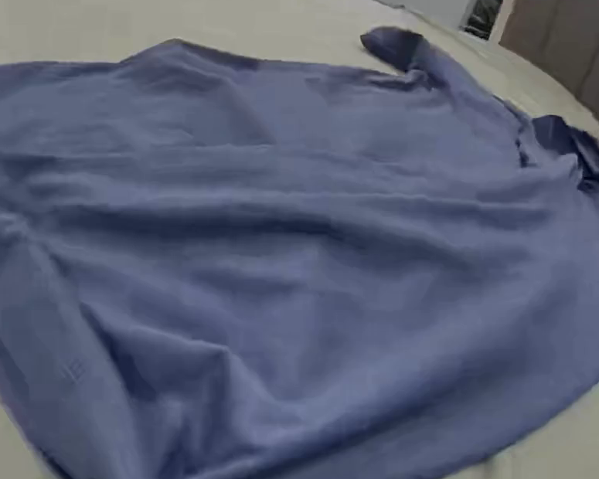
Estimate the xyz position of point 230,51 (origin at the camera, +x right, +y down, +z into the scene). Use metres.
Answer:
(-0.052, -0.173, 0.383)

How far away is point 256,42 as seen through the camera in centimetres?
42.6

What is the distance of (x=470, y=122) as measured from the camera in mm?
422

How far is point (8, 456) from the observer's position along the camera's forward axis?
0.310 ft

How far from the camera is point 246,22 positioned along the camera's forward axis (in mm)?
478

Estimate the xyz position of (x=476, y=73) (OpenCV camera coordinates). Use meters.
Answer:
(0.317, -0.280, 0.708)

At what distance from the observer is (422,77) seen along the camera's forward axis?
458 mm

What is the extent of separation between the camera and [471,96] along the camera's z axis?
46.2cm

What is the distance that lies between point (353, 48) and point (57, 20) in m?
0.34

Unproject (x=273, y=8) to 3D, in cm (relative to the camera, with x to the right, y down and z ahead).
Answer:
(-1.3, -32.3, 58.0)

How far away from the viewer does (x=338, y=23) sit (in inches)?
24.40

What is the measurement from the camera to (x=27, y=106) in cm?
22.0

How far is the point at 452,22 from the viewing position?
8.572 feet
